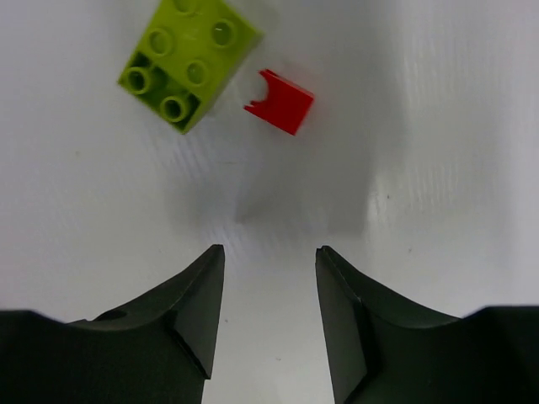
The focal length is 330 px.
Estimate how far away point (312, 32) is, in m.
0.126
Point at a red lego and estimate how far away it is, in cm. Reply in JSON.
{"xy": [285, 107], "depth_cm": 12.5}
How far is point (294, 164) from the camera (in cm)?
14.8
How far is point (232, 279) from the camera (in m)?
0.177
